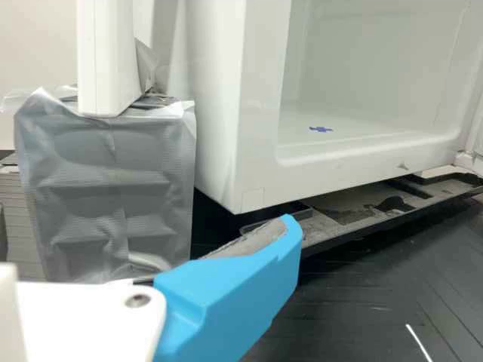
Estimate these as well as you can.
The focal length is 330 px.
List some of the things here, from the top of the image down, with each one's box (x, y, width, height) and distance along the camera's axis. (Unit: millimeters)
1. white mini fridge: [134, 0, 349, 213]; 562 mm
2. gray tape-wrapped box: [15, 89, 180, 194]; 198 mm

